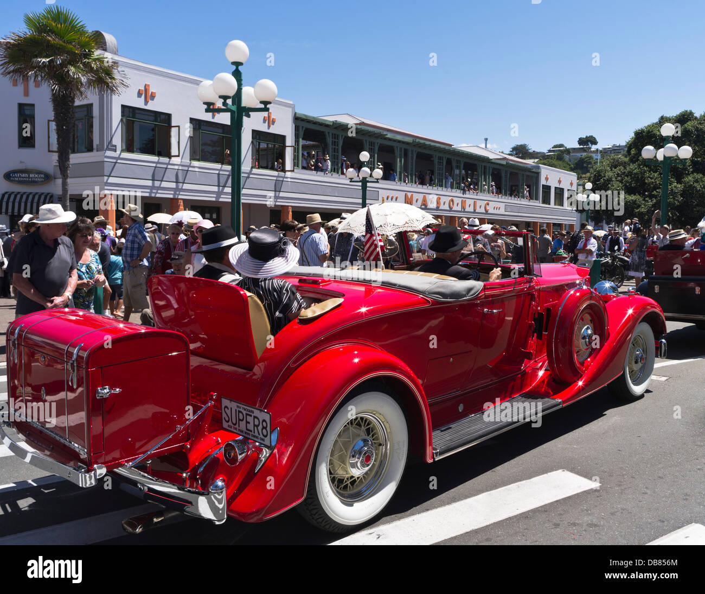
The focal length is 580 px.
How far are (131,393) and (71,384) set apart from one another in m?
0.26

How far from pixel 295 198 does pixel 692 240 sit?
18.8 m

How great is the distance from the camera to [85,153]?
20.9 meters

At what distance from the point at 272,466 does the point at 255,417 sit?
0.28 metres

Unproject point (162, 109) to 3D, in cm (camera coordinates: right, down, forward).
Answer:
(-722, -711, 2206)

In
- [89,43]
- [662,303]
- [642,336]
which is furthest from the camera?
[89,43]

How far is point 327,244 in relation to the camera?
9.45 metres

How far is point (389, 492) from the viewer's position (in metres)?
3.39

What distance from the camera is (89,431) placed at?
8.21ft

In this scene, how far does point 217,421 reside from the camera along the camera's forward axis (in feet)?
10.4

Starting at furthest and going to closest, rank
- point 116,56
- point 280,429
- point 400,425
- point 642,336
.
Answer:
point 116,56, point 642,336, point 400,425, point 280,429

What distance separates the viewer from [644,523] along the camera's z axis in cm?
330

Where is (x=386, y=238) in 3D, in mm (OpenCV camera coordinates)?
(534, -927, 9125)

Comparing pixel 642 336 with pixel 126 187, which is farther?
pixel 126 187

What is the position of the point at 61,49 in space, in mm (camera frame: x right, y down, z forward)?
(-8347, -7074, 16594)

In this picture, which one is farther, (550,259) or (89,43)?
(89,43)

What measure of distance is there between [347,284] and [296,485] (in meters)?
1.47

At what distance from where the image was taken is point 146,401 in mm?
2670

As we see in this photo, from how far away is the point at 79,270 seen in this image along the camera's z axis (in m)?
6.31

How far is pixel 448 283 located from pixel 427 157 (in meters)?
36.3

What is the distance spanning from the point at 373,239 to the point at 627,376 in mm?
2734

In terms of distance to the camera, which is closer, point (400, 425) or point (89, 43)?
point (400, 425)

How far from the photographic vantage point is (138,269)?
848 centimetres
